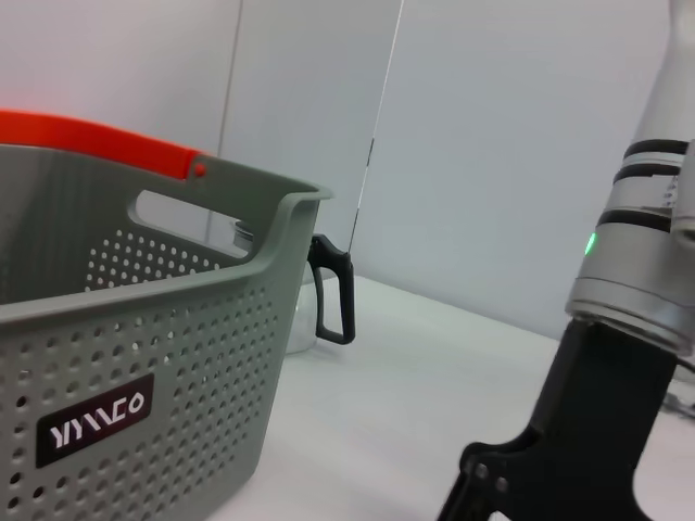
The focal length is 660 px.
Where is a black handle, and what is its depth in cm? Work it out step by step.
Position in the image: (324, 255)
Edges: (328, 240), (339, 343)
Size in pixels = sqrt((339 - 328)**2 + (343 - 240)**2) = 104 px
Actual size ~ 10.6 cm
Distance from the camera = focal length * actual size / size in pixels = 660 * 10.6 / 104 = 67.3 cm
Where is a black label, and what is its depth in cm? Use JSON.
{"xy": [88, 422], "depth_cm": 26.5}
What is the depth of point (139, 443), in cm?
29.7
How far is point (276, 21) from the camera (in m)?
0.701
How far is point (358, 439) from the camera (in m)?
0.520
